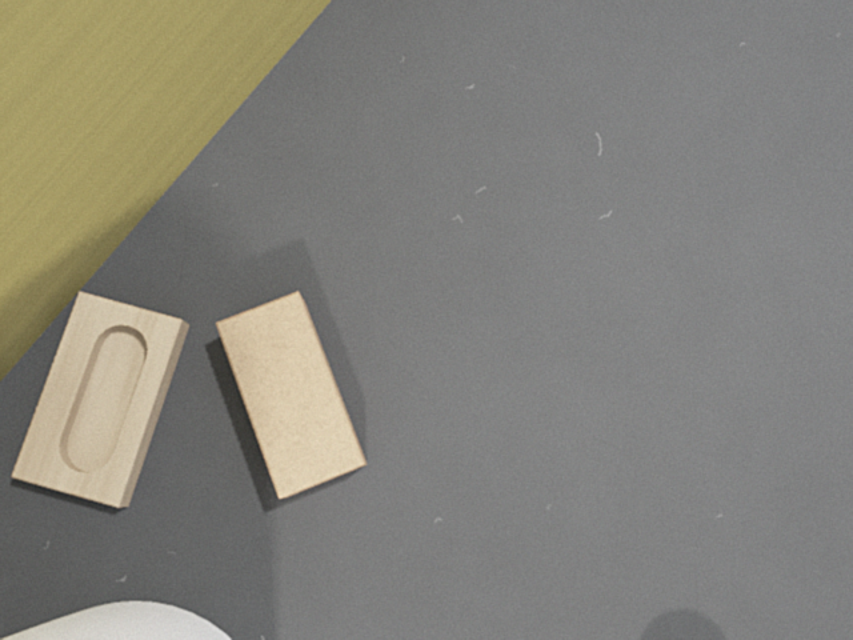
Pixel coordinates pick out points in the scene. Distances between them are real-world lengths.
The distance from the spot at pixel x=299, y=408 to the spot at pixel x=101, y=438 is 7.0 cm.
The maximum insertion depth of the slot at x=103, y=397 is 0.6 cm.
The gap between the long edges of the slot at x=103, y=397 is 1.8 cm.
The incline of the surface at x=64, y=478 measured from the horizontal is 0°.
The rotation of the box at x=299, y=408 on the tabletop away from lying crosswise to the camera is 68°.
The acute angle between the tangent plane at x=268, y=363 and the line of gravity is 90°.
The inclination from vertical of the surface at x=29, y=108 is 0°.
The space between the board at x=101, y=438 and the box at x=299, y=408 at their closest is 1.4 cm.
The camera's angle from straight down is 11°.
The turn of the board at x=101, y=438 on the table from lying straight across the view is 75°.
